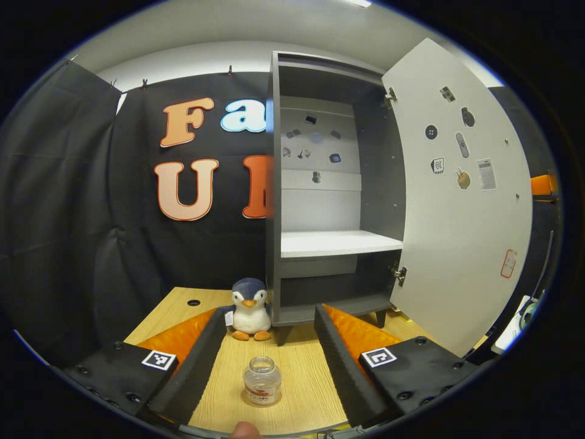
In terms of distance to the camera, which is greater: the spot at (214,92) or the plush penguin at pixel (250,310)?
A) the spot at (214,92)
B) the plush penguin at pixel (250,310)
A
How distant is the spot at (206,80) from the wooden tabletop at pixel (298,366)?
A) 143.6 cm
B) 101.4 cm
A
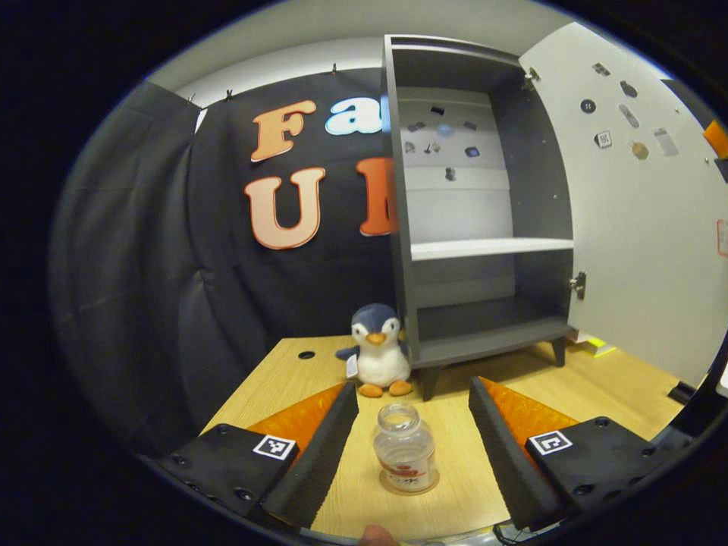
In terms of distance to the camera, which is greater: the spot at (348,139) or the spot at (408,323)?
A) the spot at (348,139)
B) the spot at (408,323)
A
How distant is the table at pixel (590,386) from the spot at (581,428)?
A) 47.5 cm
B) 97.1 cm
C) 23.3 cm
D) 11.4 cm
A
